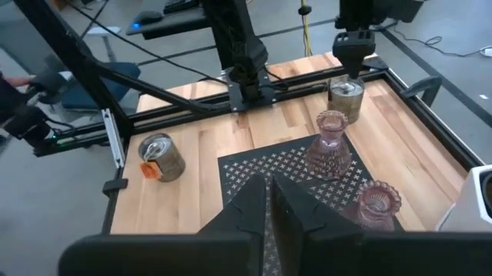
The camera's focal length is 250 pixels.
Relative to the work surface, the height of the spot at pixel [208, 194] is 0mm.
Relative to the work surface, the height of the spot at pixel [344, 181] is 137mm.
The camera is 469mm above the work surface.
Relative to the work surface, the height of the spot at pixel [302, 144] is 136mm.
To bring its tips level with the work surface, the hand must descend 374mm.
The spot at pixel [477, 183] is 140mm above the work surface.
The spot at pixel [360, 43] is 266mm above the work surface.
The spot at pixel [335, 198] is 136mm above the work surface.
